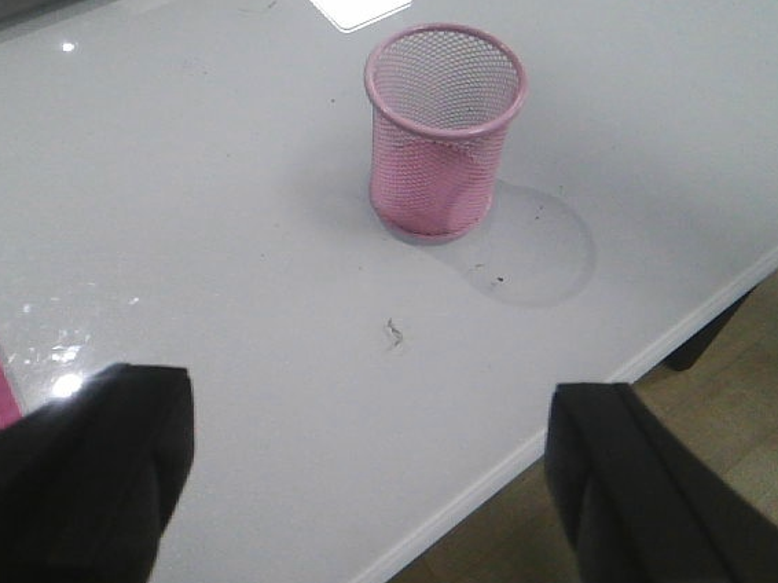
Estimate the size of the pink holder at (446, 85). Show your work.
Actual size ≈ 12.8 cm
Opposite edges: (445, 24), (445, 239)
Apparent size = 239 - 24 = 215 px
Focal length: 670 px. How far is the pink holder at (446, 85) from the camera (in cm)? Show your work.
Distance = focal length · actual size / apparent size = 670 · 12.8 / 215 = 39.9 cm
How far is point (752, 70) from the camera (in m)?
0.525
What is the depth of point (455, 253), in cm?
42.5
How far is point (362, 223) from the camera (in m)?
0.435
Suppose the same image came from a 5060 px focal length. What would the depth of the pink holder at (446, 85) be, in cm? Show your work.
Distance = focal length · actual size / apparent size = 5060 · 12.8 / 215 = 301.2 cm
